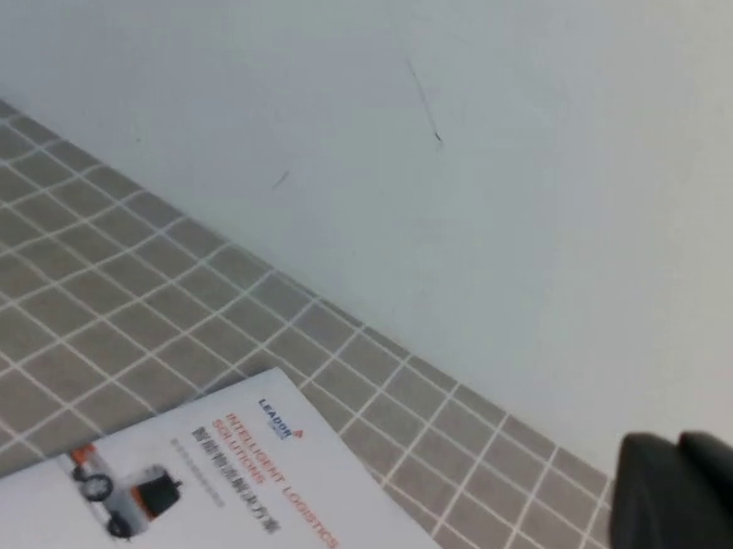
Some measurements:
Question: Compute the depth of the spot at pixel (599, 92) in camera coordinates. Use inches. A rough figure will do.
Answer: 18

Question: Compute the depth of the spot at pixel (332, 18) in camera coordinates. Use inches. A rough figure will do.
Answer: 21

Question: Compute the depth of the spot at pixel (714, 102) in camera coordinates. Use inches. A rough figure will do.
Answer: 17

